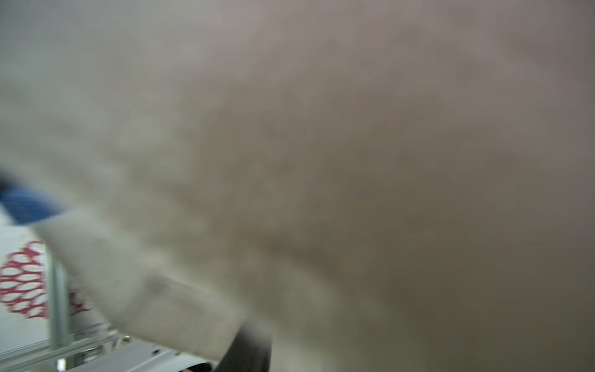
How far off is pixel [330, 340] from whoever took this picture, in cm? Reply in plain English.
Pixel [330, 340] appears at a camera distance of 6.7 cm.
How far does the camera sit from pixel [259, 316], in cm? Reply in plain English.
In this image, the depth of pixel [259, 316] is roughly 7.5 cm.
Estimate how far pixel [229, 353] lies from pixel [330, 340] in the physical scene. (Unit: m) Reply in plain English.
The distance of pixel [330, 340] from pixel [229, 353] is about 0.031 m.
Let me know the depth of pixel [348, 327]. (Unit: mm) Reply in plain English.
The camera sees pixel [348, 327] at a depth of 71 mm.
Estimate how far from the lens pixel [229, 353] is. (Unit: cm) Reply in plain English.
The camera sees pixel [229, 353] at a depth of 6.1 cm.
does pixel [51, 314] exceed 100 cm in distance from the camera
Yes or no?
No.
